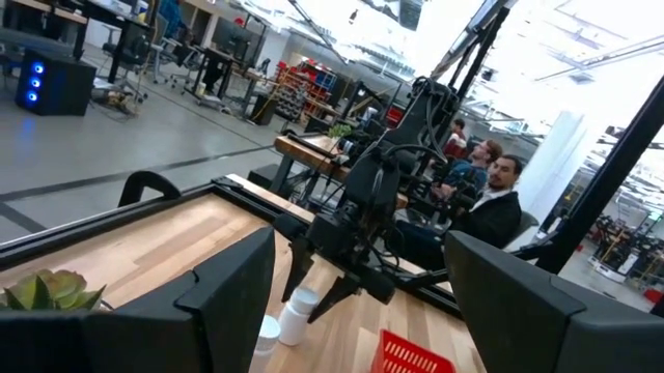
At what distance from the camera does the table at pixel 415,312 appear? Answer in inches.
26.6
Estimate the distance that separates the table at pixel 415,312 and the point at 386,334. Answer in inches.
9.1
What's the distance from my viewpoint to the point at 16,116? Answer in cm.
264.2
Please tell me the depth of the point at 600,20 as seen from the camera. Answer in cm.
339.7
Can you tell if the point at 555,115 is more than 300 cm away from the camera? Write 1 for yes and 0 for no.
1
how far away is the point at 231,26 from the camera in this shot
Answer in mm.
4724
